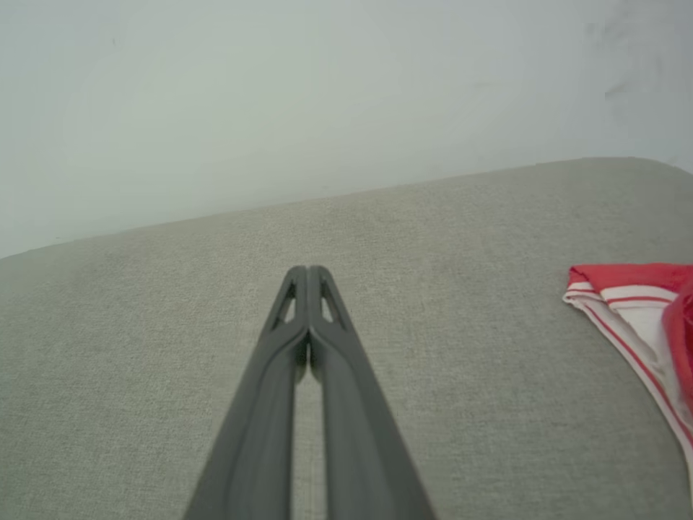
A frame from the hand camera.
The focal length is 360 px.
estimated depth of pixel [500, 185] (cm):
43.1
depth of pixel [414, 105] (cm):
58.1
deeper of pixel [653, 362] and pixel [53, 297]:
pixel [53, 297]
pixel [198, 291] depth from viewpoint (cm):
34.5
pixel [660, 446] z-depth (cm):
19.7
